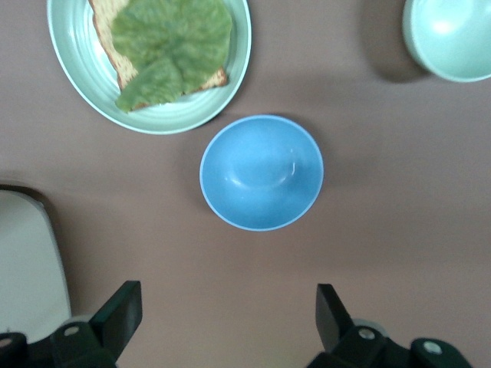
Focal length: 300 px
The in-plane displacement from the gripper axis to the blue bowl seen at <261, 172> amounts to 2.7 centimeters to the right and 6.2 centimeters up.
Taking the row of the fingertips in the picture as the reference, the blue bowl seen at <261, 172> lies above it.
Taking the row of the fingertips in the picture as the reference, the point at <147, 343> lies below it.
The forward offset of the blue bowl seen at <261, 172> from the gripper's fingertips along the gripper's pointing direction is 21.4 centimeters.
